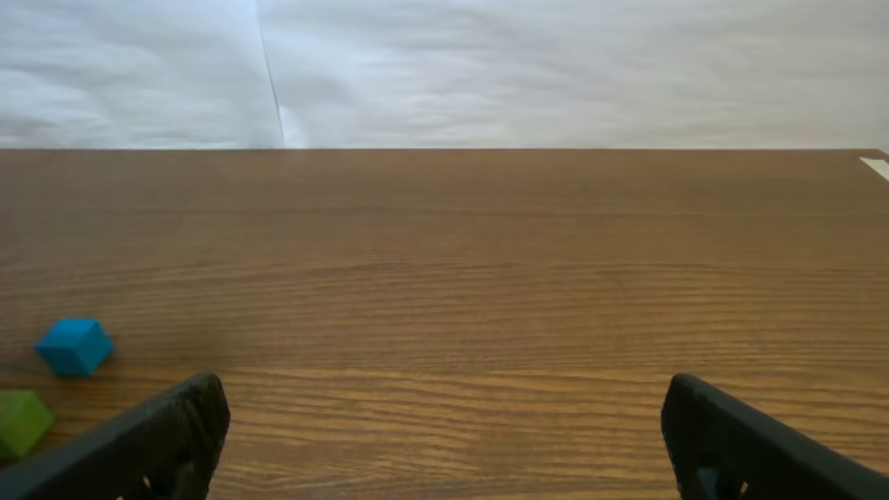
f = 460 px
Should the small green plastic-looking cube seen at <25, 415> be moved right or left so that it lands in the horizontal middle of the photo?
right

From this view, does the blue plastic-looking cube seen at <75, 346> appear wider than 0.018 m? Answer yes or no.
yes

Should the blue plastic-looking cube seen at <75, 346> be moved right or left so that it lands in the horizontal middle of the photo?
right

